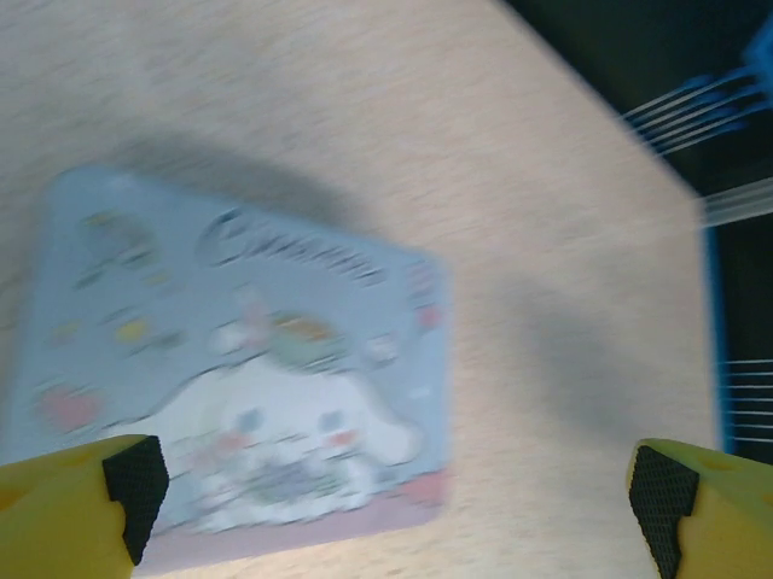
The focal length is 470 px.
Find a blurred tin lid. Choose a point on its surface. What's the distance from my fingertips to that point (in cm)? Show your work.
Where the fingertips would meet: pixel (392, 461), depth ≈ 9.3 cm
Blurred tin lid: pixel (242, 350), depth ≈ 17.3 cm
Forward = object depth - fingertip depth = 17.3 - 9.3 = 8.0 cm
Right of the fingertips ≈ -5.4 cm
Down from the fingertips ≈ -1.2 cm
Distance = √(forward² + right² + down²) = √(8.0² + (-5.4)² + (-1.2)²) = 9.7 cm
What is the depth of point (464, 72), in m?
0.42
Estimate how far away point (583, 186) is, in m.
0.52
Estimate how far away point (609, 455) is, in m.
0.45
